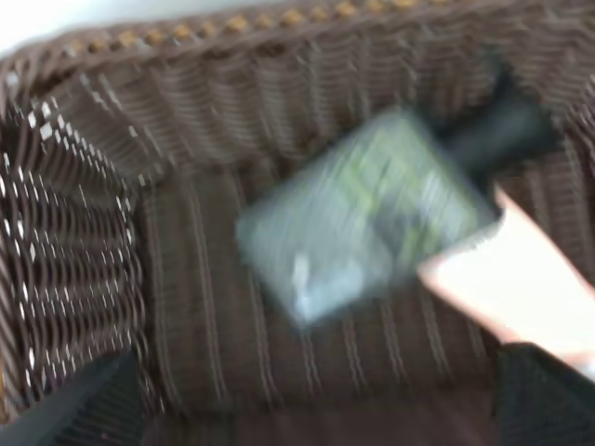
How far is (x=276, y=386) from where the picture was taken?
12.05 inches

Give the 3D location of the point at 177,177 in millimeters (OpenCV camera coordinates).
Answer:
(-69, -24, 328)

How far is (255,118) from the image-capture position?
284 millimetres

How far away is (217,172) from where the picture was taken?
0.327 metres

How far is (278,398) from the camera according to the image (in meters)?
0.304

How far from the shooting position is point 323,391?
30.4cm

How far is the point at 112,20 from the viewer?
316 millimetres

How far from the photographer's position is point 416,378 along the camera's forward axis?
304mm

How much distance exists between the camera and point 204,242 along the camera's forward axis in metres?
0.323

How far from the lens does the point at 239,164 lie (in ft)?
1.069
